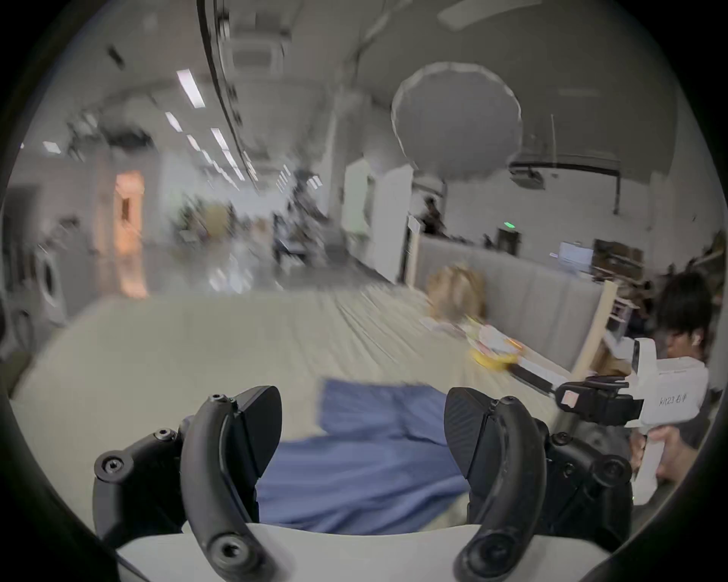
For the spot at pixel <318, 264> and the spot at pixel <285, 111>, whose distance to the camera is larger?
Answer:
the spot at pixel <285, 111>
For the spot at pixel <352, 187> and the spot at pixel <542, 394>, whose distance to the camera is larger?
Answer:
the spot at pixel <352, 187>
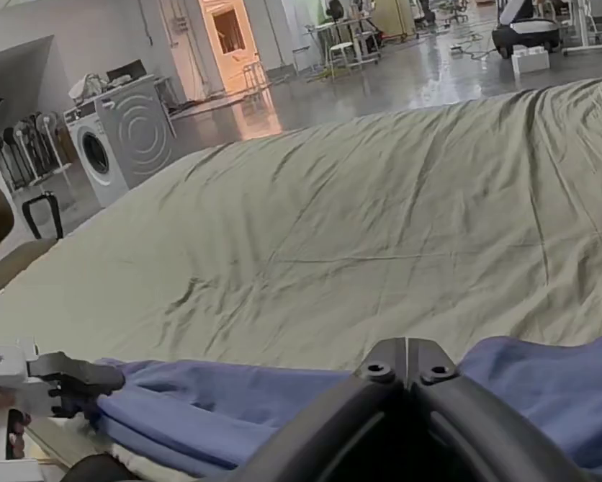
For the spot at pixel <147, 475> and the spot at pixel <516, 9>, whose distance to the camera is larger?
Answer:
the spot at pixel <516, 9>
For the spot at pixel <520, 163> and the spot at pixel <418, 152>, whose distance to the camera is larger?
Answer:
the spot at pixel <418, 152>
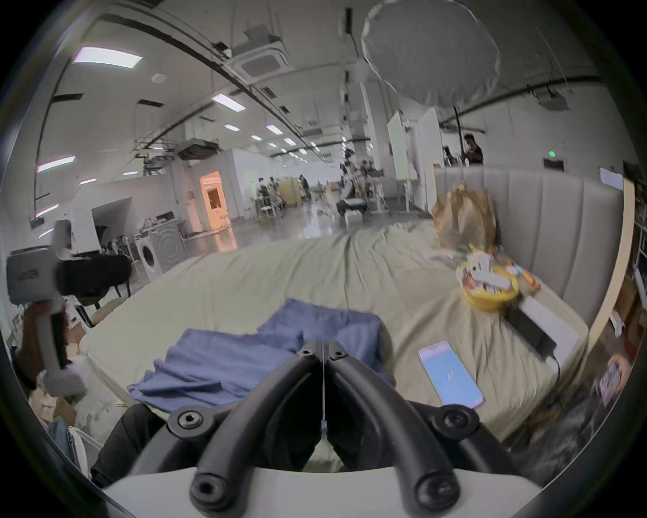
For the spot at pixel <460, 316> and the spot at pixel <332, 261>, whose distance to the camera is larger?
Answer:
the spot at pixel <332, 261>
For the spot at pixel <347, 215> and the spot at pixel <252, 315>, whose distance to the camera is larger?
Answer:
the spot at pixel <347, 215>
